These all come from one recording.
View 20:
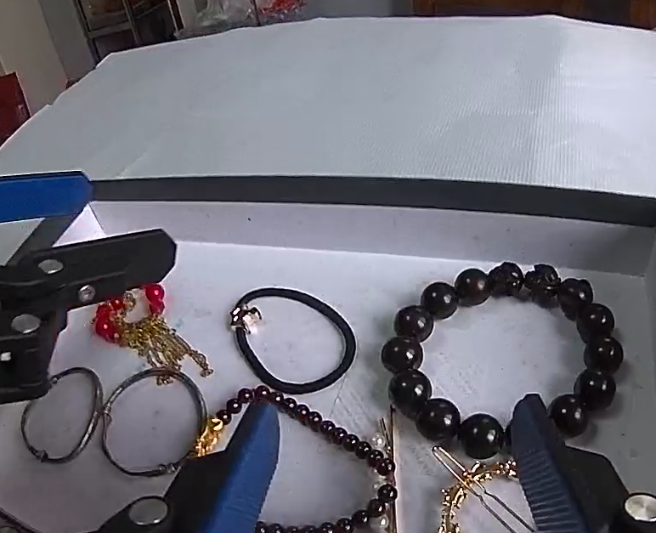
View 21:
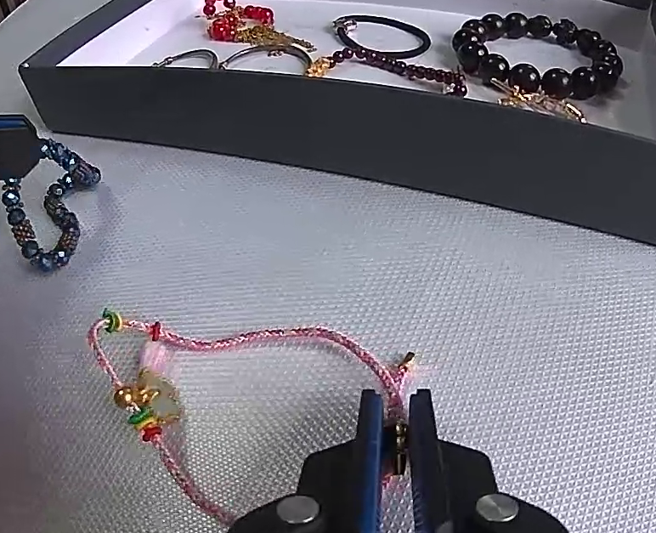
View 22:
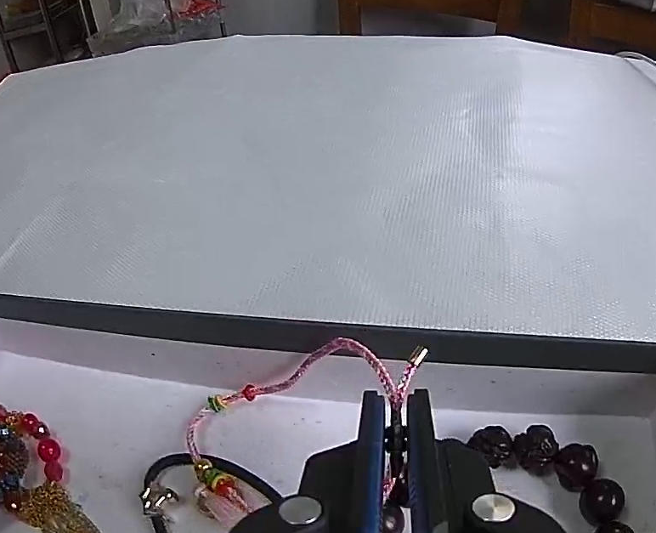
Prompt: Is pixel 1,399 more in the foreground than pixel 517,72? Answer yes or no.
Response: yes

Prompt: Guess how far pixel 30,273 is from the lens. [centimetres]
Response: Roughly 25.4 centimeters from the viewpoint.

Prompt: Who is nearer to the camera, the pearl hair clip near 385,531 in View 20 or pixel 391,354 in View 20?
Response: The pearl hair clip near 385,531 in View 20 is nearer.

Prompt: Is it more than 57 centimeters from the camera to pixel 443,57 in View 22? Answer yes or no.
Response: no

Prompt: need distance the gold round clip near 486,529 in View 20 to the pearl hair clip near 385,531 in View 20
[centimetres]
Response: Straight line: 3.1 centimeters.

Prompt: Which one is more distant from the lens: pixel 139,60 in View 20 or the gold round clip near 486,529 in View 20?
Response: pixel 139,60 in View 20

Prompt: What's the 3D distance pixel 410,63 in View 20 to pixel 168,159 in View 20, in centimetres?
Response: It's about 20.0 centimeters.

